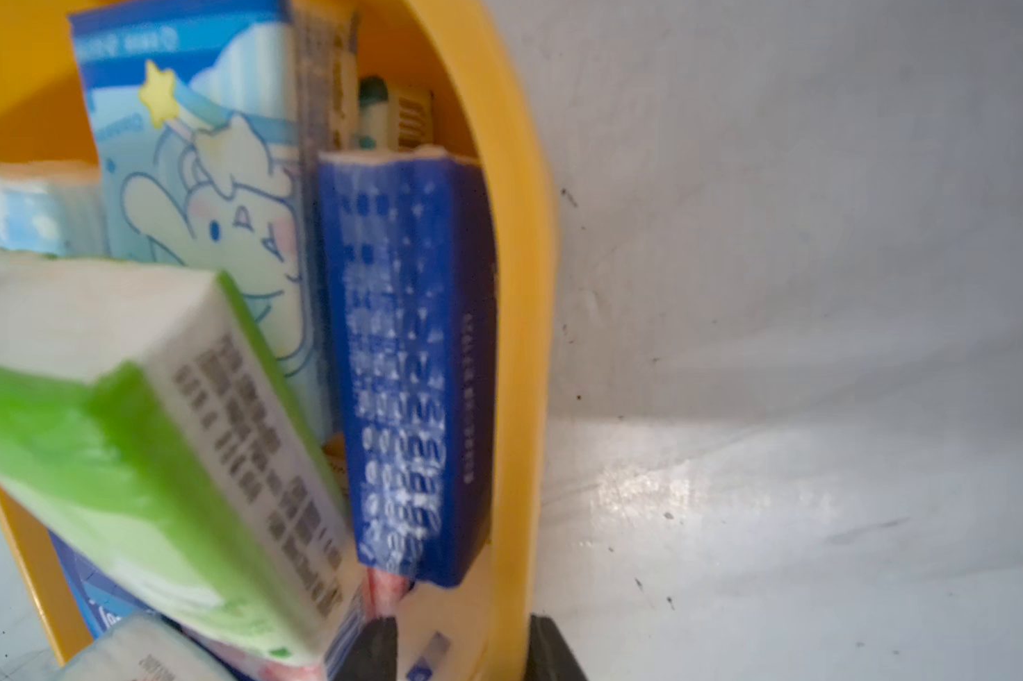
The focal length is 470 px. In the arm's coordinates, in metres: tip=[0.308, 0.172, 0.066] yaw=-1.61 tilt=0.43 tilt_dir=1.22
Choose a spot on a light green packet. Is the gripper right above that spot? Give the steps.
Light green packet: pixel (99, 373)
Where the gripper would land: (533, 502)
Gap right in the picture ≈ -0.031 m
Gap up in the picture ≈ 0.062 m
Picture right, in the arm's axes = (cos(yaw), sin(yaw)) = (cos(-1.61), sin(-1.61)) = (-0.039, -0.999)
Picture up, in the arm's axes = (-sin(yaw), cos(yaw)) = (0.999, -0.039)
Move = gap right × picture right + gap up × picture up = -0.031 × (-0.039, -0.999) + 0.062 × (0.999, -0.039) = (0.063, 0.029) m
Target = tip + move = (0.308, 0.172) + (0.063, 0.029) = (0.371, 0.201) m
Distance to move = √(0.063² + 0.029²) = 0.069 m
Lined up (within 0.02 m)? 0.069 ≥ 0.02, so no
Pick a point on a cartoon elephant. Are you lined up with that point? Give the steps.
Cartoon elephant: pixel (228, 229)
Where the gripper would land: (533, 502)
Gap right in the picture ≈ -0.041 m
Gap up in the picture ≈ 0.075 m
Picture right, in the arm's axes = (cos(yaw), sin(yaw)) = (cos(-1.61), sin(-1.61)) = (-0.039, -0.999)
Picture up, in the arm's axes = (-sin(yaw), cos(yaw)) = (0.999, -0.039)
Move = gap right × picture right + gap up × picture up = -0.041 × (-0.039, -0.999) + 0.075 × (0.999, -0.039) = (0.077, 0.038) m
Target = tip + move = (0.308, 0.172) + (0.077, 0.038) = (0.385, 0.210) m
Distance to move = √(0.077² + 0.038²) = 0.086 m
Lined up (within 0.02 m)? 0.086 ≥ 0.02, so no
